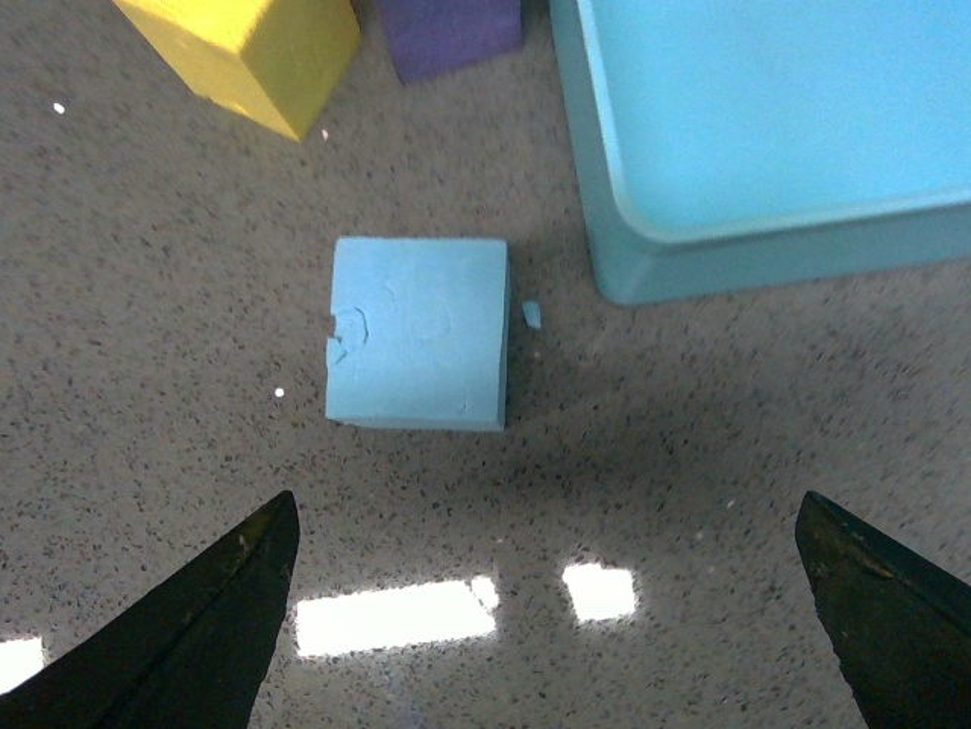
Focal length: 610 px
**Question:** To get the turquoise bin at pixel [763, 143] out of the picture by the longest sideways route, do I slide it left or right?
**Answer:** left

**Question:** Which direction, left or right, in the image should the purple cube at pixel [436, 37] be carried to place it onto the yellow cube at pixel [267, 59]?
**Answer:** left

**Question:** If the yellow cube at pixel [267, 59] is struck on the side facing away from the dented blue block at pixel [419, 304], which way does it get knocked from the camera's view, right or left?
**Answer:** right

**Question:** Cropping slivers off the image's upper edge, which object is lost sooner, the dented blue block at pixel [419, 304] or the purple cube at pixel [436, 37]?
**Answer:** the purple cube

